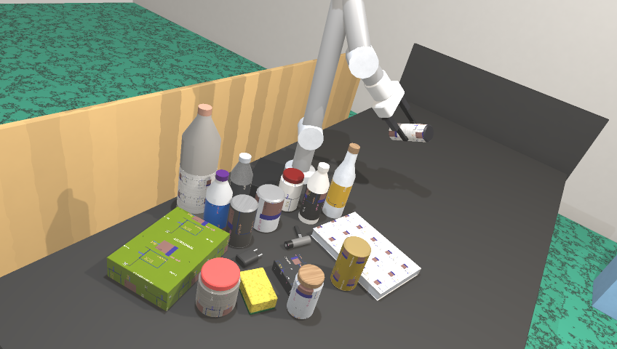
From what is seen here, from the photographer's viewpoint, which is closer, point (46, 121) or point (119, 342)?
point (119, 342)

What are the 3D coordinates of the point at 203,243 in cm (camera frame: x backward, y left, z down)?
(-90.1, 23.4, 15.5)

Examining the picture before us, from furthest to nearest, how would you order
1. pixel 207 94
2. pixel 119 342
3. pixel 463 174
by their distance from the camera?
pixel 463 174 → pixel 207 94 → pixel 119 342

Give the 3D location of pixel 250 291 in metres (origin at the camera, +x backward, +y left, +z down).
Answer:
(-0.848, 0.121, 0.247)

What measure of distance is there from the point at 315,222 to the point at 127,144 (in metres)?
0.598

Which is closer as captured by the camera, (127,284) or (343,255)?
(127,284)

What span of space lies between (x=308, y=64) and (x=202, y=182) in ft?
3.331

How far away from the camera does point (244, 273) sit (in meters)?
0.886

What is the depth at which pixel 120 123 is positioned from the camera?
1.134 m

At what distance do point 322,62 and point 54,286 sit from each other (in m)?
0.808

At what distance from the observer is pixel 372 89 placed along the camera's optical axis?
109.7 centimetres

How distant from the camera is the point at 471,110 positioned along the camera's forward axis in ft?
6.634

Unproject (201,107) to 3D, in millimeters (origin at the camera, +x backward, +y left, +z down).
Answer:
(-885, 233, -147)

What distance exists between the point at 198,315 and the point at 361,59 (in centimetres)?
70.8

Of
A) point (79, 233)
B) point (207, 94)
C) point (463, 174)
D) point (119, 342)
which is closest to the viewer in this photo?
point (119, 342)

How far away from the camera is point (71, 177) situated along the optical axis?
1.090 metres

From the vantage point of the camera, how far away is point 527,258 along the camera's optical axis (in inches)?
49.07

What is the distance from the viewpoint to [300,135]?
3.921 ft

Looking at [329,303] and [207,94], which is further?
[207,94]

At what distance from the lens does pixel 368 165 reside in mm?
1497

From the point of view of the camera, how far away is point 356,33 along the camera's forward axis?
40.01 inches

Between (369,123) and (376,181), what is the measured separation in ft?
1.558

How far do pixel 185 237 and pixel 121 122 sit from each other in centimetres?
44.5
